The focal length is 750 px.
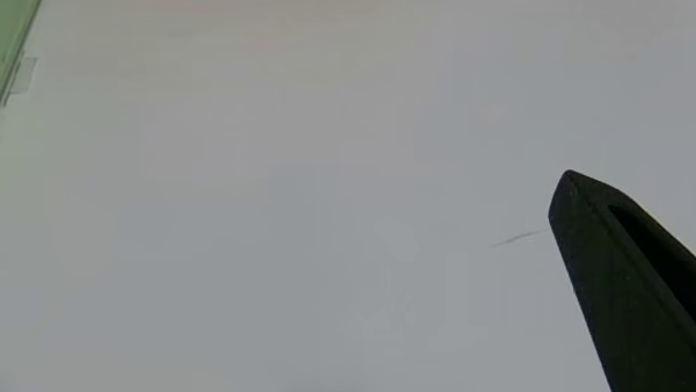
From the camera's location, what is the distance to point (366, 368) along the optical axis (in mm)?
233

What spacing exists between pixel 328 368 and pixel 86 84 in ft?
0.604

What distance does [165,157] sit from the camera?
29.9cm

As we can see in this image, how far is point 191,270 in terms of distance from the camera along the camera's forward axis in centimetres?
25.3

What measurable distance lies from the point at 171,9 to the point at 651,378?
34.5cm

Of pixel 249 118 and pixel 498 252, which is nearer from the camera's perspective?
pixel 498 252

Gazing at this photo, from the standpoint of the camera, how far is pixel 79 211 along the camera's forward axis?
0.268 meters

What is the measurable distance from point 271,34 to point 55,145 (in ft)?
0.444

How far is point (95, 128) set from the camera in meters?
0.308

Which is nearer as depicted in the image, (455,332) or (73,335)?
(73,335)

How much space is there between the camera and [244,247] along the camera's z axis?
265 mm

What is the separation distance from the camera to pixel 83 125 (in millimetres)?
309

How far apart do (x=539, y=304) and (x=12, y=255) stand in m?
0.180

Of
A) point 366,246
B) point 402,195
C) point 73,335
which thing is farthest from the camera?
point 402,195

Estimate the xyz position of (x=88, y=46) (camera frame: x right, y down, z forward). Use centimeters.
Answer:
(-12.8, -7.4, 35.7)

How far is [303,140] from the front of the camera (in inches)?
12.54

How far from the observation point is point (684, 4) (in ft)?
1.498

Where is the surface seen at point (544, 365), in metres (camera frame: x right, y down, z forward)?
(0.059, 0.052, 0.244)

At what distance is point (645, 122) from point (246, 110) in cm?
17.4

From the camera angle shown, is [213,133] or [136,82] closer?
[213,133]

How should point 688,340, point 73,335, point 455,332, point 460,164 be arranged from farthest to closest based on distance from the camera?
point 460,164
point 455,332
point 73,335
point 688,340

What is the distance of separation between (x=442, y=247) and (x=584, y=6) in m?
0.223

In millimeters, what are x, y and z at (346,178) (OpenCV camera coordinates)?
(-2, -7, 303)
